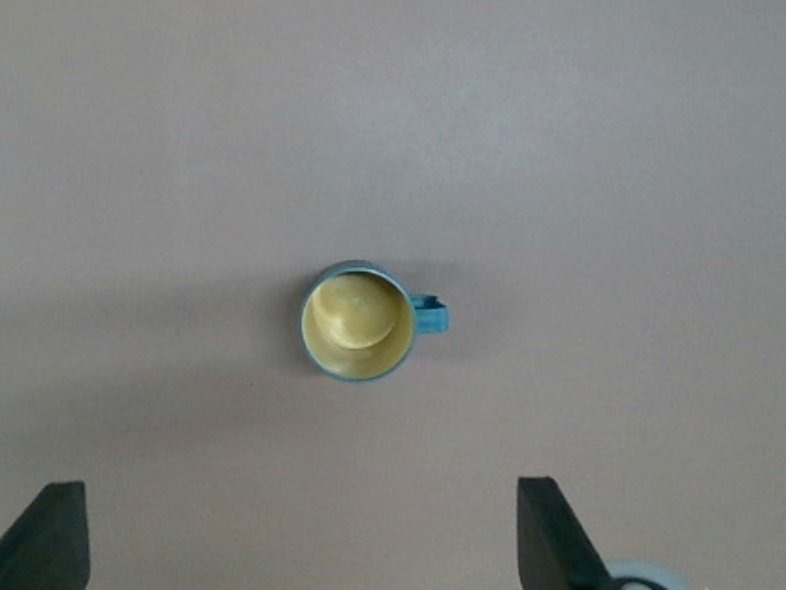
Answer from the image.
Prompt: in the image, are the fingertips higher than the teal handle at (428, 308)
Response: No.

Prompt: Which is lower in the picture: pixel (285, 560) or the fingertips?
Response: Pixel (285, 560) is lower in the picture.

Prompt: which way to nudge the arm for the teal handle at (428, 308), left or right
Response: Right!

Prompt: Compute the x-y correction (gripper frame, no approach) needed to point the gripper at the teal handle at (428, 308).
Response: It's 0.074 m to the right and 0.050 m down.

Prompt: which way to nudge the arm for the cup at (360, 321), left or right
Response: Right!

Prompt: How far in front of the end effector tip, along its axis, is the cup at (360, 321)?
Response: 0.425 m ahead.

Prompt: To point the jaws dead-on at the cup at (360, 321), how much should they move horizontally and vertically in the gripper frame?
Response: The alignment correction needed for the cup at (360, 321) in the gripper frame is 0.022 m to the right and 0.068 m down.

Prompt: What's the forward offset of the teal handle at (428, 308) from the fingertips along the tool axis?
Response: 0.393 m.

